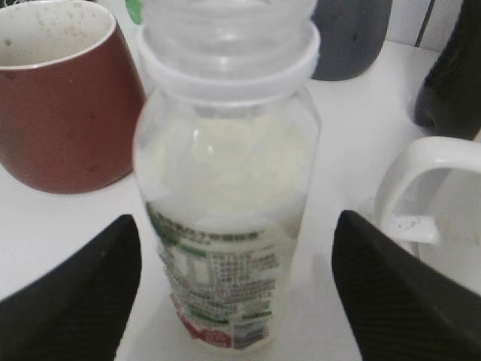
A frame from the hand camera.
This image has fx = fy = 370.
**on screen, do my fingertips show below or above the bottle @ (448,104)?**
below

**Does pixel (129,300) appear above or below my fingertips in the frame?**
below

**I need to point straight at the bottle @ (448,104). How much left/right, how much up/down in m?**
right 0.130 and up 0.014

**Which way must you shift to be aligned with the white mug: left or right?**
right

